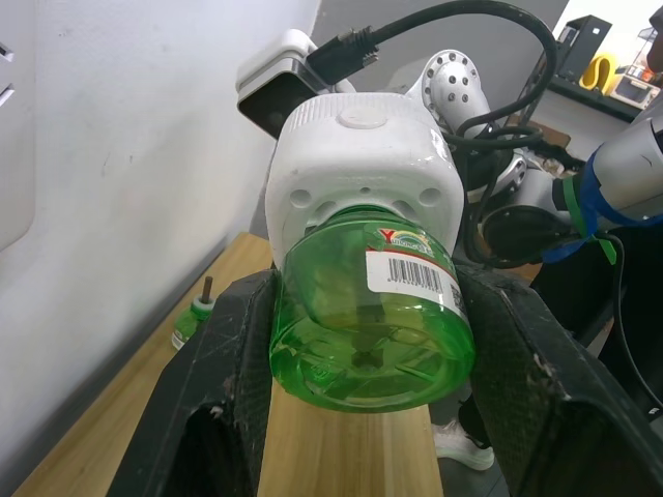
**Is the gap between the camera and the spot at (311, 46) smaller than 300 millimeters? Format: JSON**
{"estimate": true}

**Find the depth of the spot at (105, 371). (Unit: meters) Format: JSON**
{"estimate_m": 0.351}

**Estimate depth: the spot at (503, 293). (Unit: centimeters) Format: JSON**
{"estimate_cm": 7.4}

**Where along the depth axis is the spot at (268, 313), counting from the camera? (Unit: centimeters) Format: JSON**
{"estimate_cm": 8.3}

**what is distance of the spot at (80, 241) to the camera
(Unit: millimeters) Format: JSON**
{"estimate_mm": 252}

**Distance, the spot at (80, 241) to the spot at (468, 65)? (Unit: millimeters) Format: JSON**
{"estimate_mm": 285}

